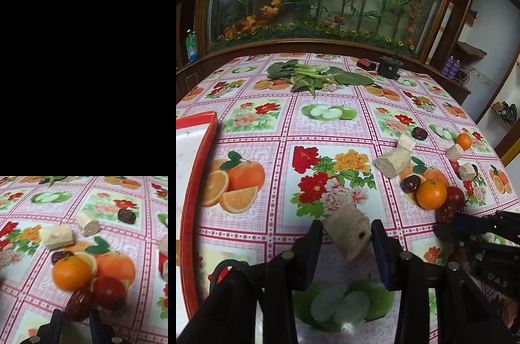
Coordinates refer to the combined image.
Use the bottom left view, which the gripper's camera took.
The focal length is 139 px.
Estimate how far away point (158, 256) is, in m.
0.150
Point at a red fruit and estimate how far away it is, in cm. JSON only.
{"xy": [110, 292], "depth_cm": 11.2}
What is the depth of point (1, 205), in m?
0.253
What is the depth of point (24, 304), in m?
0.140
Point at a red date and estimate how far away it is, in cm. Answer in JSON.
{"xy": [79, 299], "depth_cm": 11.6}
